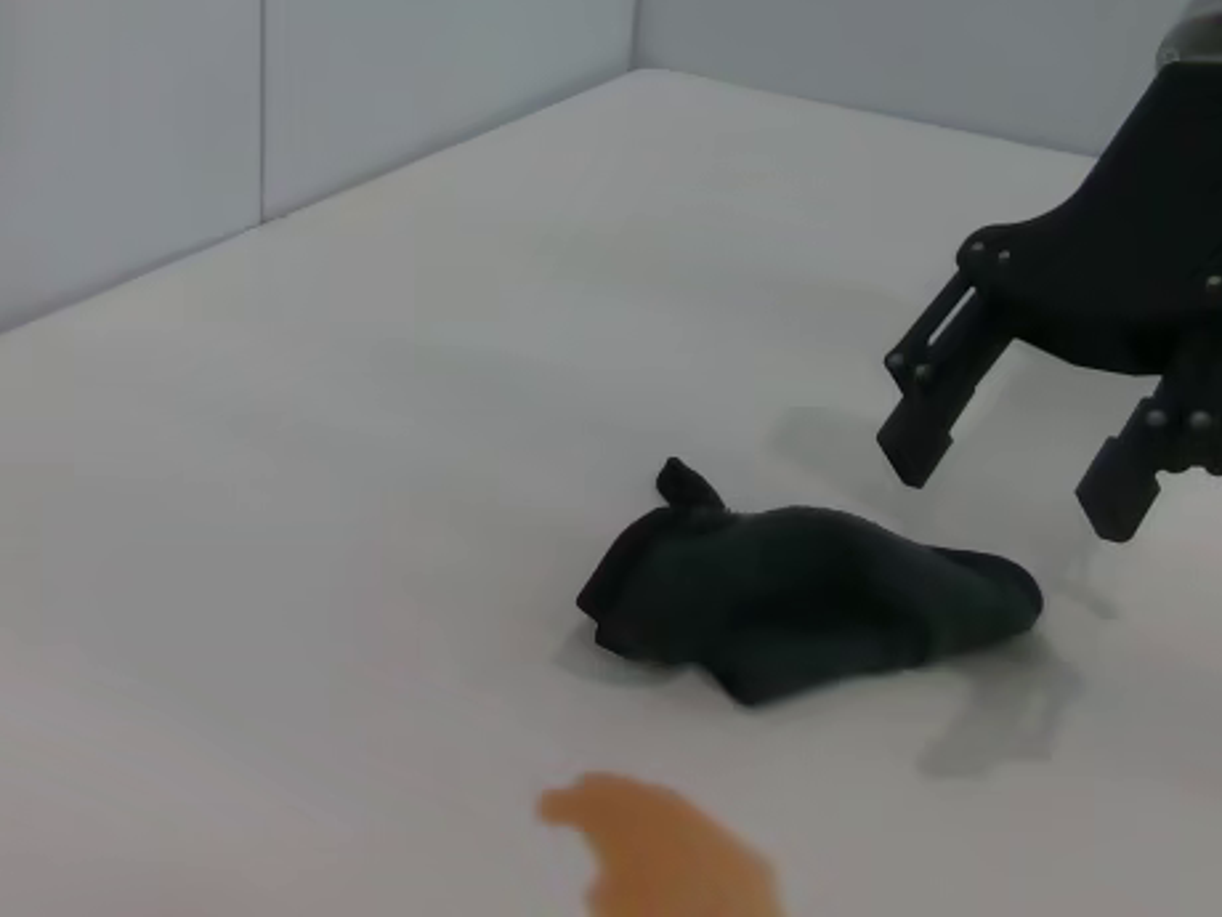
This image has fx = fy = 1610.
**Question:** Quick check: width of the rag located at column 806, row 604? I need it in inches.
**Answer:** 2.3in

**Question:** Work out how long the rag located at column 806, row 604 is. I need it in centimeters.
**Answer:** 11.2cm

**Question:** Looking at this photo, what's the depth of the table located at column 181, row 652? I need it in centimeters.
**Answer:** 46.9cm

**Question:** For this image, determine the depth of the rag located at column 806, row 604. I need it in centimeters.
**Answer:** 47.6cm

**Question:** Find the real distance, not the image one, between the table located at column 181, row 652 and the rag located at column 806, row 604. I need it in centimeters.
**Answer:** 18.2cm

